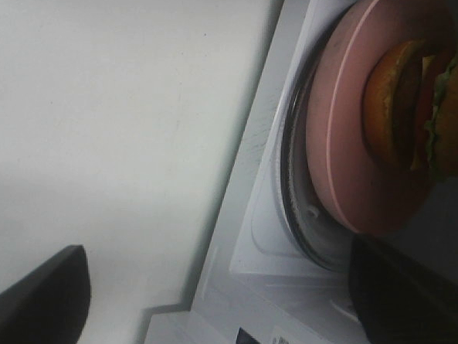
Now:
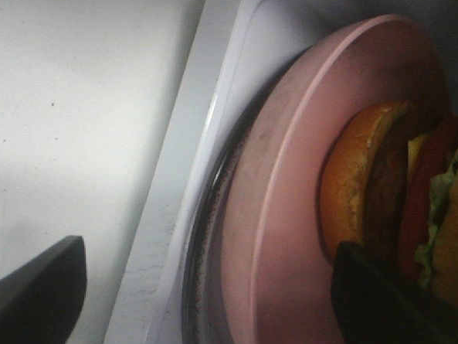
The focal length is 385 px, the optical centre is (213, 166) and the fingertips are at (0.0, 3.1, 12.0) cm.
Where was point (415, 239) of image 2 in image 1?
[424, 117]
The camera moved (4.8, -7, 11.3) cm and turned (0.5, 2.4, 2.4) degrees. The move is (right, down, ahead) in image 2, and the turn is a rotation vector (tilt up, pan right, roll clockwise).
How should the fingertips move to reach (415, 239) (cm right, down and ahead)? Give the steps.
Match in image 1: (424, 117)
Lens distortion: small
Without the rotation = (424, 117) rotated by (-0.5, -2.4, -2.4) degrees = (401, 113)
Disparity in y = 113 - 239 = -126 px
Pixels from centre = 113 - 166 = -53 px
Depth = (focal length × move down - pixels from centre × move ahead) / disparity = (385 × (-7) - (-53) × 11.3) / (-126) = (-2695 - (-598.9)) / (-126) = -2096.1 / (-126) = 16.6 cm
Right of the camera ≈ 8.5 cm
Down from the camera ≈ 3.1 cm
Offset = (right, down, depth) - fingertips = (8.5, 3.1, 16.6) - (0.0, 3.1, 12.0) = (8.5, 0.0, 4.6) cm
Between the fingers? no
